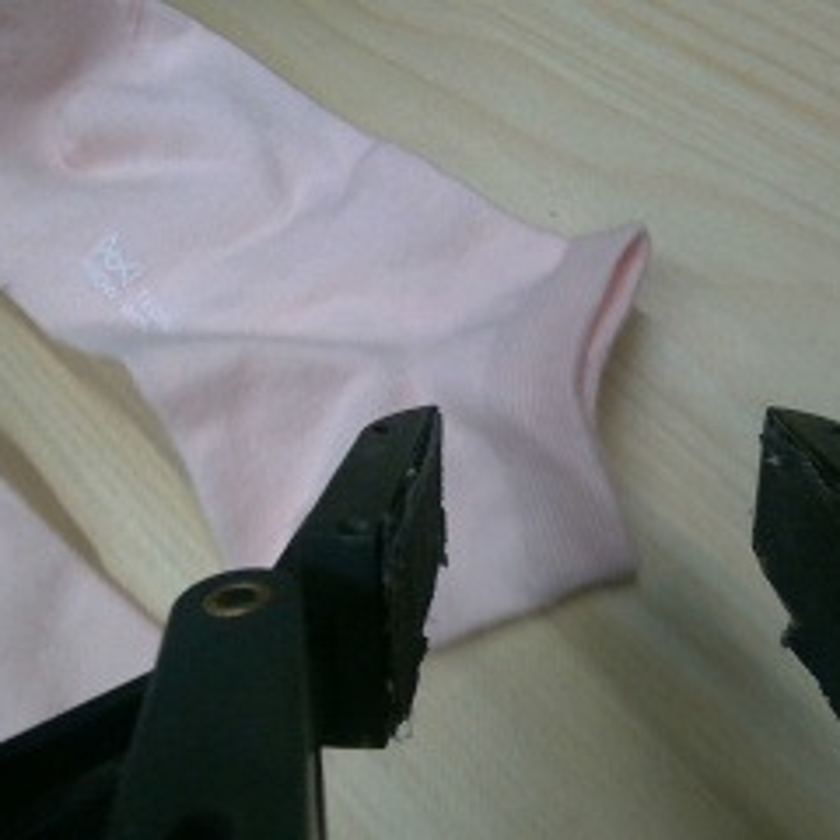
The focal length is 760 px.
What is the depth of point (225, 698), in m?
0.06
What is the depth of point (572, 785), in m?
0.12
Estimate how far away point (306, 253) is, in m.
0.16
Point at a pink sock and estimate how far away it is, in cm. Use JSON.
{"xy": [229, 243], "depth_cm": 16.5}
